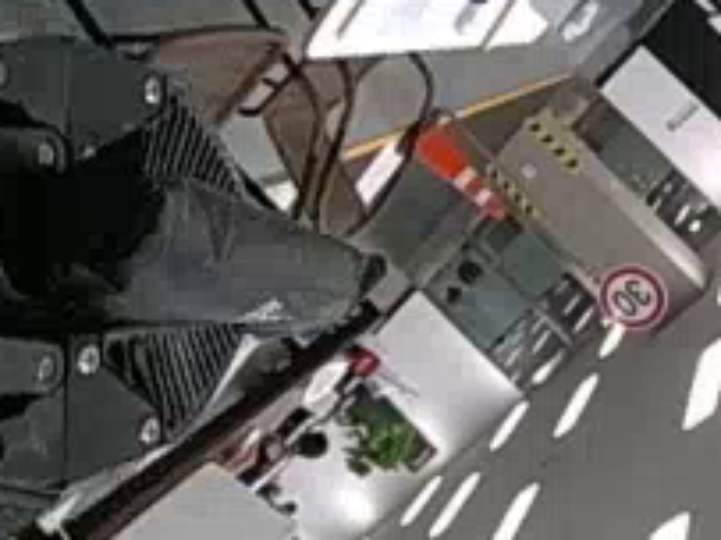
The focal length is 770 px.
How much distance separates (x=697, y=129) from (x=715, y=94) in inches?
19.41

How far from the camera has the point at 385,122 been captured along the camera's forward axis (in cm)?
459.7

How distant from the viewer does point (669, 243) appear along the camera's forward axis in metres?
7.707

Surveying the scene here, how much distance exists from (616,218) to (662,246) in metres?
0.559

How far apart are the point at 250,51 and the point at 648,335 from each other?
23.528 feet

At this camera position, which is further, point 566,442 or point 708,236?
point 708,236

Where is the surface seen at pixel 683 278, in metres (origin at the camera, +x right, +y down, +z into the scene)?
(3.325, 0.096, 7.512)

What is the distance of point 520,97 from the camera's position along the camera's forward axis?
7273 millimetres

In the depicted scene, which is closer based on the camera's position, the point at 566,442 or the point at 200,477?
the point at 200,477

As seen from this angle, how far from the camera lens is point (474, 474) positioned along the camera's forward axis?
9.309 meters

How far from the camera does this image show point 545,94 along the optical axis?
8.053m

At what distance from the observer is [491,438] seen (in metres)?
10.274

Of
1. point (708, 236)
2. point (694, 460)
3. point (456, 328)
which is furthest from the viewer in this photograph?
point (456, 328)

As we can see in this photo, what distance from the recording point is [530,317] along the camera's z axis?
1131.9cm

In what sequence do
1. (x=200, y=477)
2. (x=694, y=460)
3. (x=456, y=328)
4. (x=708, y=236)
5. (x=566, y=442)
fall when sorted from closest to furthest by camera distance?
1. (x=200, y=477)
2. (x=694, y=460)
3. (x=566, y=442)
4. (x=708, y=236)
5. (x=456, y=328)

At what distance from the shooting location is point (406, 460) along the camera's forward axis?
1027.3 centimetres

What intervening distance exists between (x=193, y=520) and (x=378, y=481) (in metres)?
8.996

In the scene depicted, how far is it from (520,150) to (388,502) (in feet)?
16.435

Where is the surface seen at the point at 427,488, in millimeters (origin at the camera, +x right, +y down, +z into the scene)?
(932, 2938, 10342)

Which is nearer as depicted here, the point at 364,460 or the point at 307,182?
the point at 307,182

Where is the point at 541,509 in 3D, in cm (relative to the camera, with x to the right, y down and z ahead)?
(148.0, 196.1, 613.1)

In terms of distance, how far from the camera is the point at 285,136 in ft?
6.776

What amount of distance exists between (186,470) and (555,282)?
9.893 m
